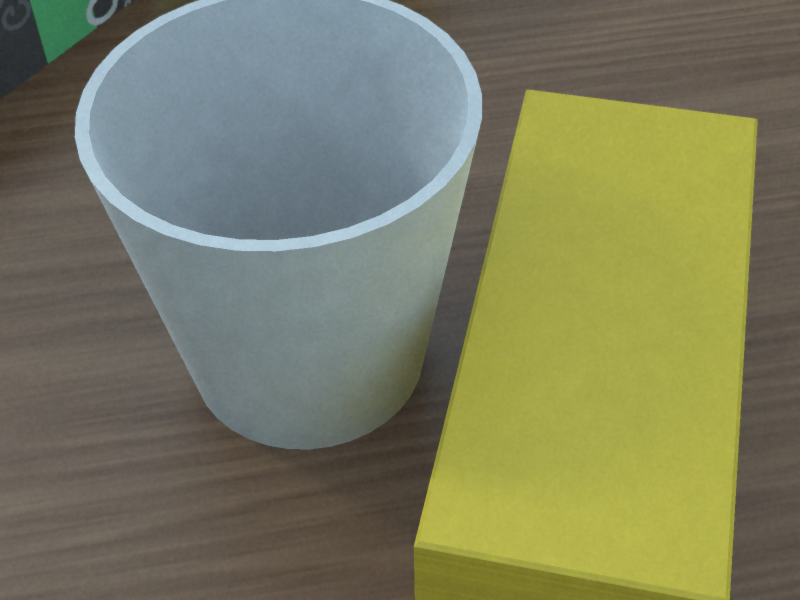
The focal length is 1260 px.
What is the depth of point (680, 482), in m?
0.253
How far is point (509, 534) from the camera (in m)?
0.246
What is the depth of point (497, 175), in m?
0.379
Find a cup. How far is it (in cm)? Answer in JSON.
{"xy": [288, 165], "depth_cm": 32.8}
